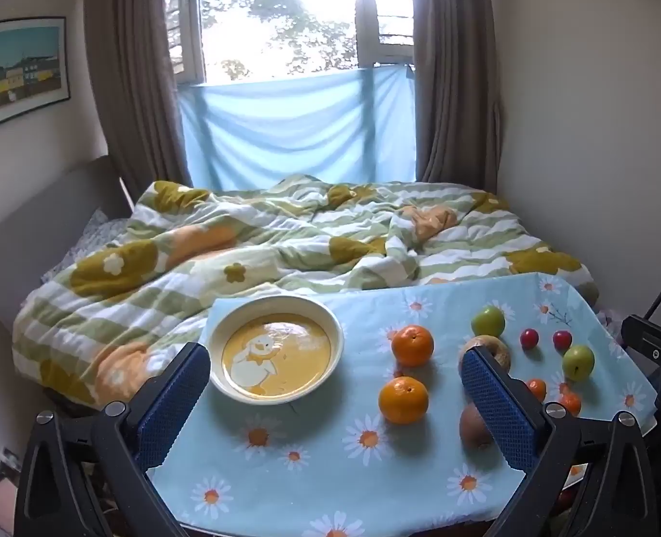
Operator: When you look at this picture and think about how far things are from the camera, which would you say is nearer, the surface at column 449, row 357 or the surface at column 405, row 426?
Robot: surface at column 405, row 426
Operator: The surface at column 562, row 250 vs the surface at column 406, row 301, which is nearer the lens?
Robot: surface at column 406, row 301
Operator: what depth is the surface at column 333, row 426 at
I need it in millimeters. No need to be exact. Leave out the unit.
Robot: 326
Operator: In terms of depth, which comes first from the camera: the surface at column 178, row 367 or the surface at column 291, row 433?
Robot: surface at column 178, row 367
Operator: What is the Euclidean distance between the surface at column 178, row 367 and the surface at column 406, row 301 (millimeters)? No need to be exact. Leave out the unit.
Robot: 447
